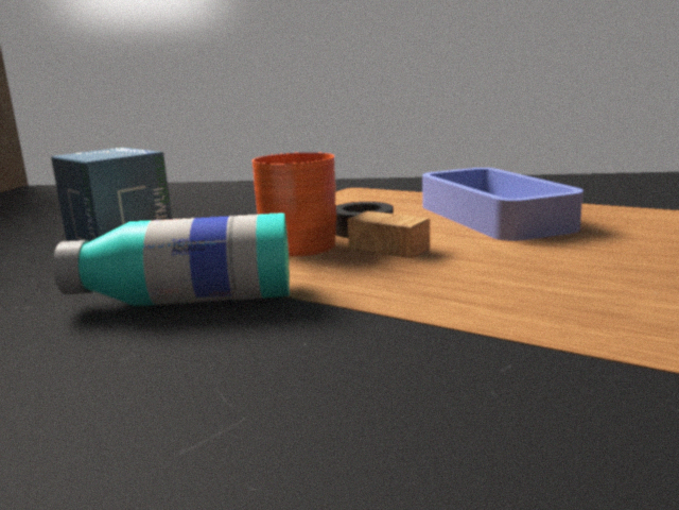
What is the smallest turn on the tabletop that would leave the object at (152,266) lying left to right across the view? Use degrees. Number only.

3

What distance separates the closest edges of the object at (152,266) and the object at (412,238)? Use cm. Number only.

7.4

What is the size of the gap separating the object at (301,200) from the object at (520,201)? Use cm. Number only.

10.8

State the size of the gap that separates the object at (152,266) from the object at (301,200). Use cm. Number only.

4.9

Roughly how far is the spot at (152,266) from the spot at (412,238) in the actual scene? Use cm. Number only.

17.1

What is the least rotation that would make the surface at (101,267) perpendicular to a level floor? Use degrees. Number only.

13

